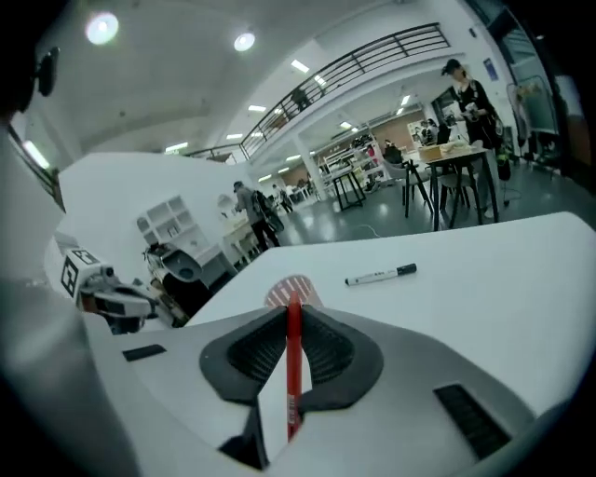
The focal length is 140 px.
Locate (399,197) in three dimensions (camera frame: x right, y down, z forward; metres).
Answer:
(1.912, -0.687, 2.195)

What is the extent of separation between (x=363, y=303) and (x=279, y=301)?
0.507ft

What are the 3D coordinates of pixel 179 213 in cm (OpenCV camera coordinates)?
(-205.9, -38.8, 210.3)

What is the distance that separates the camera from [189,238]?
2258mm

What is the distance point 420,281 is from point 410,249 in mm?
101

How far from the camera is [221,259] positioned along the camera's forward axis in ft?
8.60

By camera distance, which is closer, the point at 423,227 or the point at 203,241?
the point at 423,227

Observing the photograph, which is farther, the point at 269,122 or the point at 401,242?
the point at 269,122

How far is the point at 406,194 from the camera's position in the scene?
1.45 m

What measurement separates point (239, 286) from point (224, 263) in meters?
2.42

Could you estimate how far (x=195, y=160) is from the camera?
2542 millimetres

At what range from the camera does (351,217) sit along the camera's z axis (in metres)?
2.48

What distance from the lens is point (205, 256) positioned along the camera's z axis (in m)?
2.11

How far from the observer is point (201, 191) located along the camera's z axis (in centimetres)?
259.7

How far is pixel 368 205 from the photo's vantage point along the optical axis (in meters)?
2.58

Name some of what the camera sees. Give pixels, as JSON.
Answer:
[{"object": "red marker", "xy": [292, 364]}, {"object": "pen holder", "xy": [291, 291]}]

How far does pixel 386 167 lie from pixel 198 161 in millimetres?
3594

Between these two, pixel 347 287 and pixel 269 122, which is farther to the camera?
pixel 269 122
